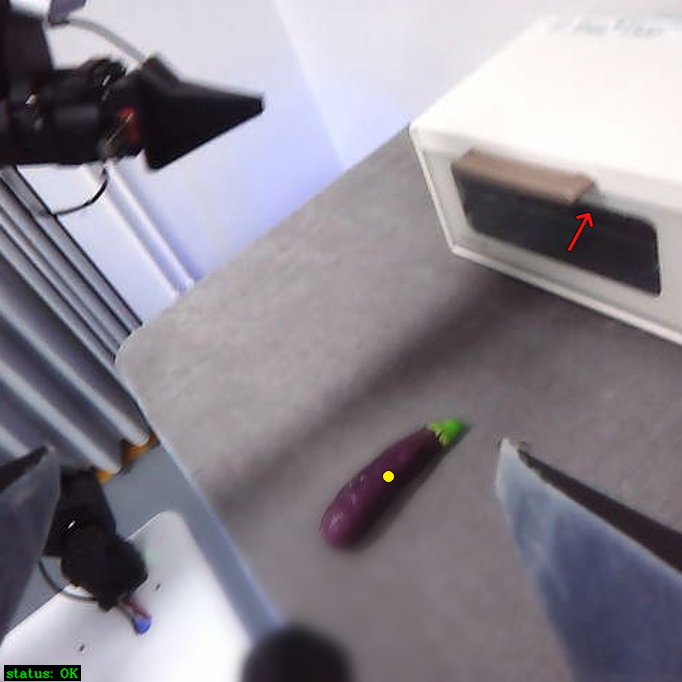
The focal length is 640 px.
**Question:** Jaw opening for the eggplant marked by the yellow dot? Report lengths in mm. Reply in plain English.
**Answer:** The width of the eggplant marked by the yellow dot is 38 millimetres.

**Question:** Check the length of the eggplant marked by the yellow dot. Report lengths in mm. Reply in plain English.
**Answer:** Lengthwise, the eggplant marked by the yellow dot comes in at around 159 millimetres.

